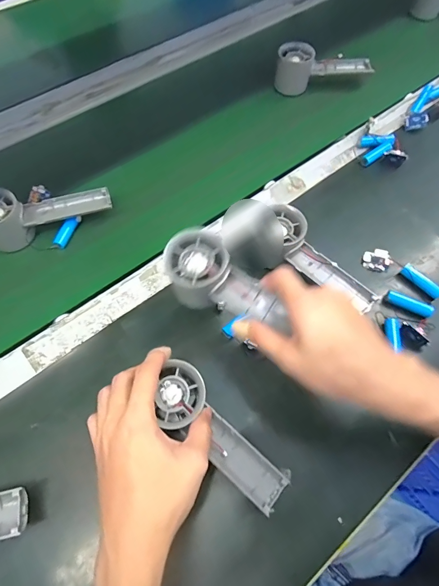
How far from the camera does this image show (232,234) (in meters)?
0.40

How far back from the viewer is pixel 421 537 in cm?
41.3

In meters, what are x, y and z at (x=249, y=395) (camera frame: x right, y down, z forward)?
(0.032, 0.109, 0.365)

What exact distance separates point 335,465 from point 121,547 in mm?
204

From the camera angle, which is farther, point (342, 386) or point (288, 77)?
point (288, 77)

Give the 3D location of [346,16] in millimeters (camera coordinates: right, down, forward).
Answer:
(282, -615, 763)

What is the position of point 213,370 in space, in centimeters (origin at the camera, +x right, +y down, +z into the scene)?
(-0.6, 8.4, 37.3)

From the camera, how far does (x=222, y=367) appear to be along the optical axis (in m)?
0.37

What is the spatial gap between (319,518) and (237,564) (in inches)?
3.25

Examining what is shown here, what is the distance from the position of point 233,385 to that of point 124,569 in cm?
18.6

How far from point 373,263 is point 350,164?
165 millimetres

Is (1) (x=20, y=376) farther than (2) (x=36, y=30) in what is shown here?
No

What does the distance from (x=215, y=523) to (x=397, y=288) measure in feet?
1.08

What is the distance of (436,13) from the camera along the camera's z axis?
65.7 centimetres

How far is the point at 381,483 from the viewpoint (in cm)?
31.0

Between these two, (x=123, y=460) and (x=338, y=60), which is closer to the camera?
(x=123, y=460)

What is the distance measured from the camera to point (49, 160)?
582 millimetres

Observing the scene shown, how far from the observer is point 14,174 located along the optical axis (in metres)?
0.56

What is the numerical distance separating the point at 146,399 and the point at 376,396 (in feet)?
0.55

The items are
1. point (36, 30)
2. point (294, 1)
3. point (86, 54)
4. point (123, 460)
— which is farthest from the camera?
point (86, 54)

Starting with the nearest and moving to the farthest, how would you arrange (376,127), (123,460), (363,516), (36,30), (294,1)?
(123,460)
(363,516)
(376,127)
(294,1)
(36,30)

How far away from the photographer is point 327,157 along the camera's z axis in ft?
1.64

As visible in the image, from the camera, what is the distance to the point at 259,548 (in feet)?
0.99
